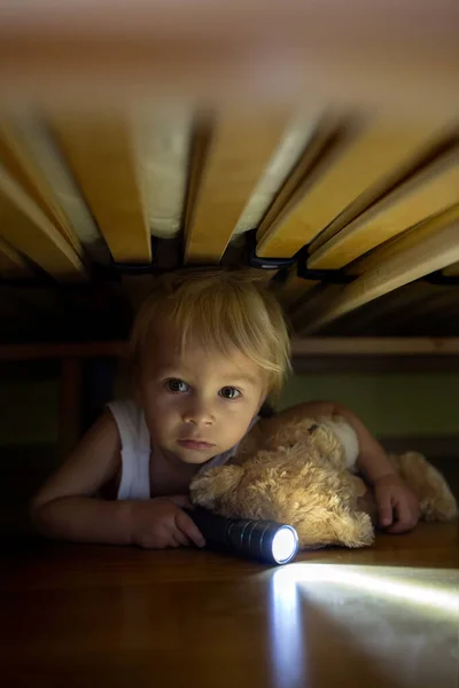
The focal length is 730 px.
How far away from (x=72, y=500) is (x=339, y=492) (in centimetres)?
35

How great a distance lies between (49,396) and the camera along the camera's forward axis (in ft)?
5.64

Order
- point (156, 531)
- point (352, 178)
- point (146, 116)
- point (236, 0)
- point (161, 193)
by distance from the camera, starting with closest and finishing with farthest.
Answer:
point (236, 0) < point (146, 116) < point (352, 178) < point (161, 193) < point (156, 531)

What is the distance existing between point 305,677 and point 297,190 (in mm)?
405

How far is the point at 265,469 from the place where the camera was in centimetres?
90

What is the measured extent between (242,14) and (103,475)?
85 centimetres

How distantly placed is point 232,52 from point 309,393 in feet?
5.04

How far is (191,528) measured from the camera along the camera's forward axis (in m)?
0.90

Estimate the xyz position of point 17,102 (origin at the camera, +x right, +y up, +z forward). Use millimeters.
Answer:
(-83, 95, 287)

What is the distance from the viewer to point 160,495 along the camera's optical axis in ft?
3.47

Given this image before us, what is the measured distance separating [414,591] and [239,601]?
0.17 metres

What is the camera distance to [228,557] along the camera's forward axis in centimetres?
85

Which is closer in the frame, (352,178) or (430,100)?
(430,100)

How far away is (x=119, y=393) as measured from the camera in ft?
5.35

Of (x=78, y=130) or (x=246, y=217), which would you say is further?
(x=246, y=217)

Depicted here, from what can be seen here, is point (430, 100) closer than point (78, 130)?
Yes

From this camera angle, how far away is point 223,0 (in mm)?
268

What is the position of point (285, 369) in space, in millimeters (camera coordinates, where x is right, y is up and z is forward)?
(82, -38, 1078)

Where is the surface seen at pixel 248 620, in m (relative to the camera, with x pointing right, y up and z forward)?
(0.02, -0.23, 0.61)

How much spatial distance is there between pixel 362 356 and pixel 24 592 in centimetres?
97

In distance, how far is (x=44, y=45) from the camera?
0.26 meters

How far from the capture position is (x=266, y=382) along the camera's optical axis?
1033mm

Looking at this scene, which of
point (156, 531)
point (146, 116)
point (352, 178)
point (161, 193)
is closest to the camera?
point (146, 116)
